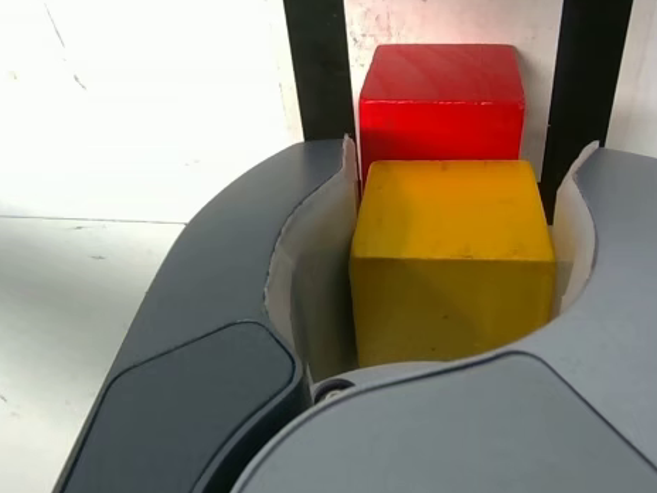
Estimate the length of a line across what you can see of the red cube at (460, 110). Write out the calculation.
Actual span ≈ 4.0 cm
Edges: (357, 116), (524, 107)
Apparent span = √((524 - 357)² + (116 - 107)²) = 167 px
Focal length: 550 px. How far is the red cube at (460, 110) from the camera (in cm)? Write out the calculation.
Depth = focal length · actual span / apparent span = 550 · 4.0 / 167 = 13.2 cm
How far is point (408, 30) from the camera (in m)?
0.162
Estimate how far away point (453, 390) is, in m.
0.060
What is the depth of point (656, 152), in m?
0.173
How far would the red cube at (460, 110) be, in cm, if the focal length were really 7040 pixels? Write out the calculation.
Depth = focal length · actual span / apparent span = 7040 · 4.0 / 167 = 168.6 cm
